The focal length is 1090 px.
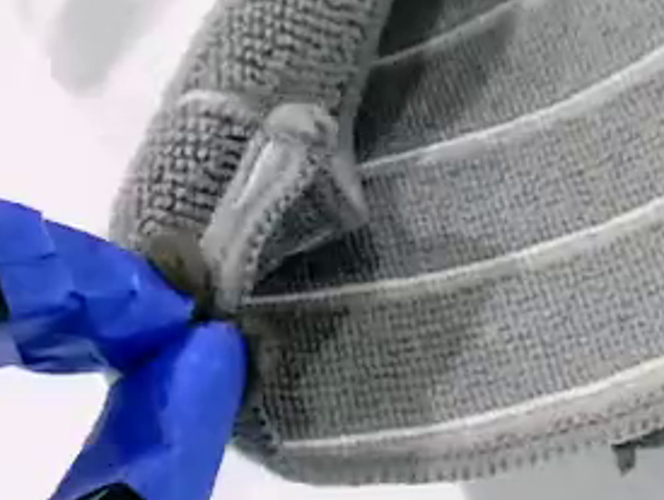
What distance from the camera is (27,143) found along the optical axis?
0.342 meters

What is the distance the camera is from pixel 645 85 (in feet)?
0.553

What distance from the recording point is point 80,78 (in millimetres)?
327

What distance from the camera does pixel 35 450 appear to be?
306mm

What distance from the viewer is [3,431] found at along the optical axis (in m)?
0.317

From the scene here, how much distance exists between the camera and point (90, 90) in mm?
324
